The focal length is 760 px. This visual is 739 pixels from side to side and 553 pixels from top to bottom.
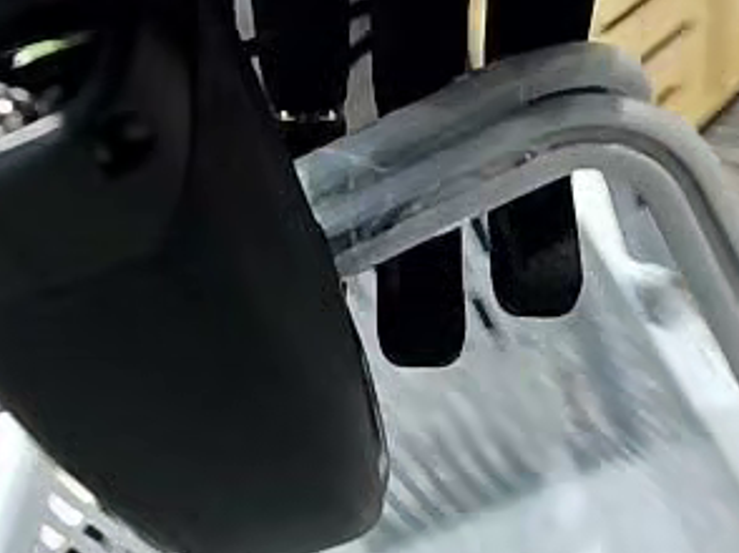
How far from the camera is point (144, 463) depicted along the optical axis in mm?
72

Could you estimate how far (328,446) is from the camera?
80 millimetres

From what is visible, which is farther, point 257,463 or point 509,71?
point 509,71

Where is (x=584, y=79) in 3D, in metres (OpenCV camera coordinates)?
(0.028, -0.025, 0.097)

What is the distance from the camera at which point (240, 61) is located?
0.06 metres

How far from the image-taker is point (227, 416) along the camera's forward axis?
7.1 centimetres

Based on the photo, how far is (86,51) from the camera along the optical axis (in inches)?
2.16

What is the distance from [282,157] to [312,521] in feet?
0.14

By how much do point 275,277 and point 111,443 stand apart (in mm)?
21

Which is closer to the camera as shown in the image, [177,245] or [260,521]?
[177,245]

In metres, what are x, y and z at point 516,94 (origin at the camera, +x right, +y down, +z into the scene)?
(0.019, -0.024, 0.097)

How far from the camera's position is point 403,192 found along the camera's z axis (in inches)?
3.74

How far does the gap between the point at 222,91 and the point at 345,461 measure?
0.04 metres

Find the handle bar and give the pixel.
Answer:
[662, 126]

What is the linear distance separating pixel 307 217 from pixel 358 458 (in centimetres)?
2.9

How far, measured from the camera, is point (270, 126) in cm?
6.7

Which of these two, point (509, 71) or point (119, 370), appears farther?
point (509, 71)

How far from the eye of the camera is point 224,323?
0.07 meters
